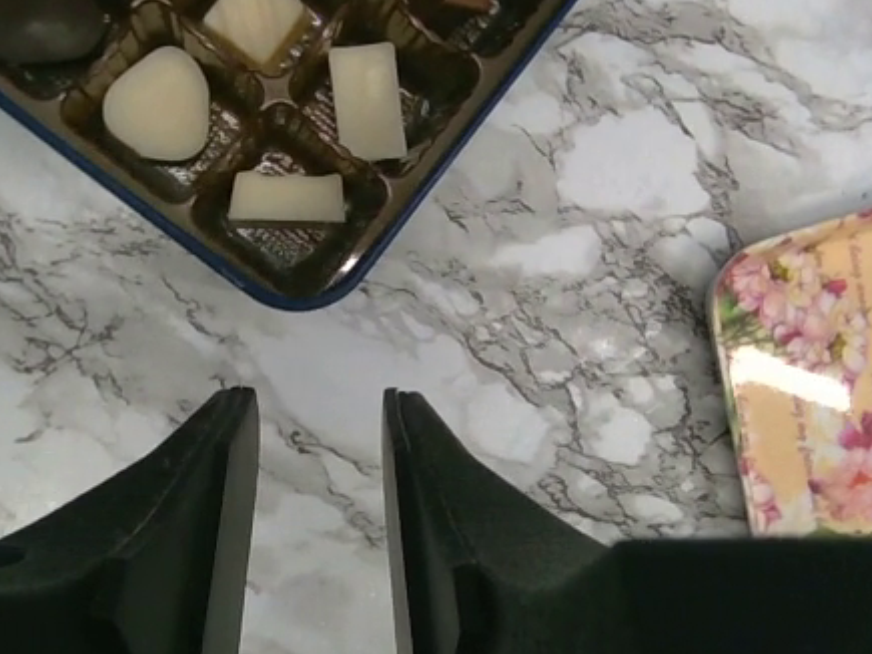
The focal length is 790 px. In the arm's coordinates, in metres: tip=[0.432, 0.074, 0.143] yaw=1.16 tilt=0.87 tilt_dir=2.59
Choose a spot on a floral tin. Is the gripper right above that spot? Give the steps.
Floral tin: at (850, 321)
Where the gripper would land: (278, 360)
Error right in the image ≈ 0.217 m
Error up in the image ≈ 0.013 m
Image right, in the arm's axes = (cos(yaw), sin(yaw)) = (cos(1.16), sin(1.16)) = (0.399, 0.917)
Image up, in the arm's axes = (-sin(yaw), cos(yaw)) = (-0.917, 0.399)
Move = error right · image right + error up · image up = 0.217 · (0.399, 0.917) + 0.013 · (-0.917, 0.399) = (0.075, 0.204) m
Target = tip + move = (0.432, 0.074) + (0.075, 0.204) = (0.507, 0.278) m
Distance to move = √(0.075² + 0.204²) = 0.217 m
Lined up (within 0.02 m)? 0.217 ≥ 0.02, so no
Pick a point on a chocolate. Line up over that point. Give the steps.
Chocolate: at (43, 19)
Where the gripper would land: (278, 360)
Error right in the image ≈ -0.069 m
Error up in the image ≈ 0.101 m
Image right, in the arm's axes = (cos(yaw), sin(yaw)) = (cos(1.16), sin(1.16)) = (0.399, 0.917)
Image up, in the arm's axes = (-sin(yaw), cos(yaw)) = (-0.917, 0.399)
Move = error right · image right + error up · image up = -0.069 · (0.399, 0.917) + 0.101 · (-0.917, 0.399) = (-0.120, -0.023) m
Target = tip + move = (0.432, 0.074) + (-0.120, -0.023) = (0.312, 0.051) m
Distance to move = √((-0.120)² + (-0.023)²) = 0.122 m
Lined up before moving (within 0.02 m)? 0.122 ≥ 0.02, so no
